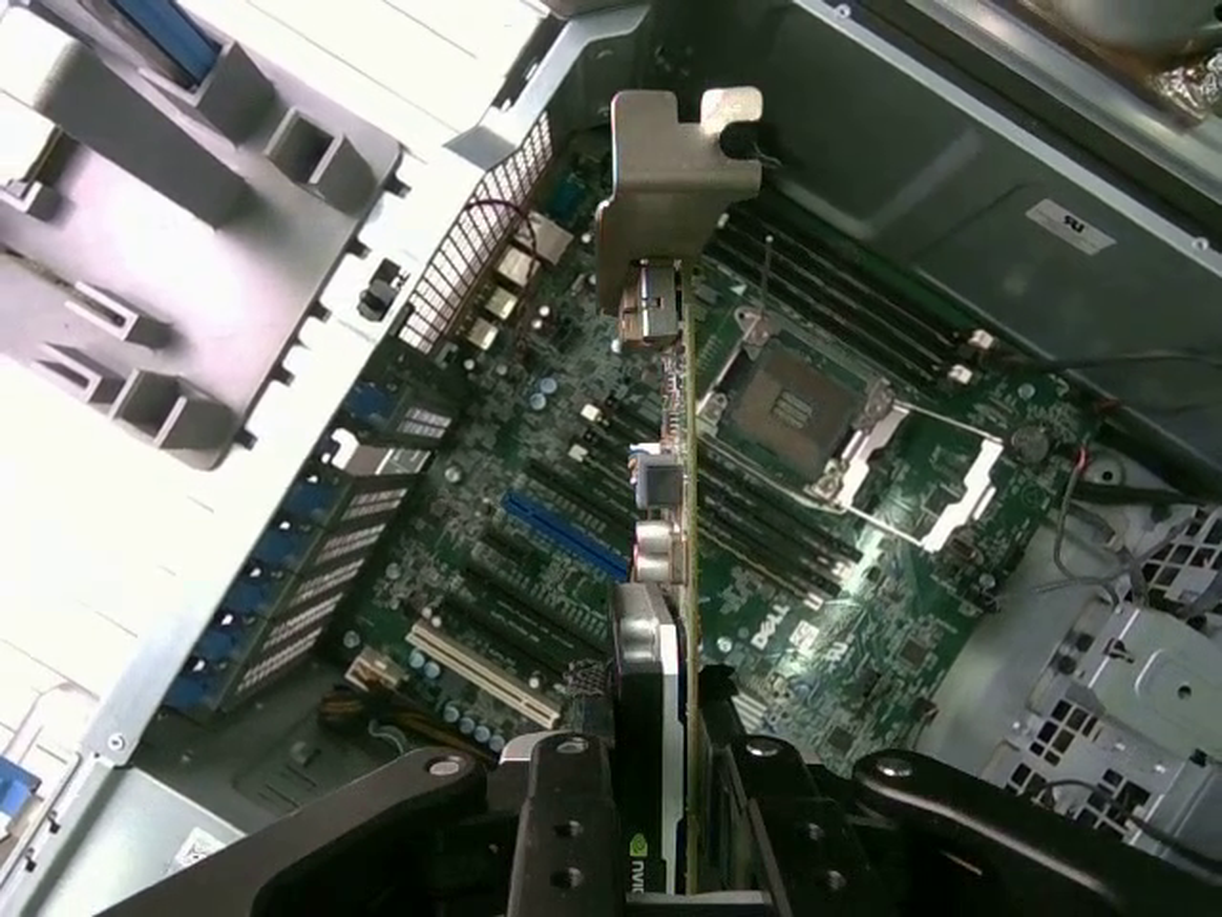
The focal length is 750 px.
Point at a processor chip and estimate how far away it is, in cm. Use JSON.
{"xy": [795, 409], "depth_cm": 38.5}
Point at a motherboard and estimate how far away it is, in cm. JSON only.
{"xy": [884, 472], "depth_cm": 38.7}
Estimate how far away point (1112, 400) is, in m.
0.384
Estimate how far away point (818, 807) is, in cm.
9.1
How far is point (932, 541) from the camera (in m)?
0.341
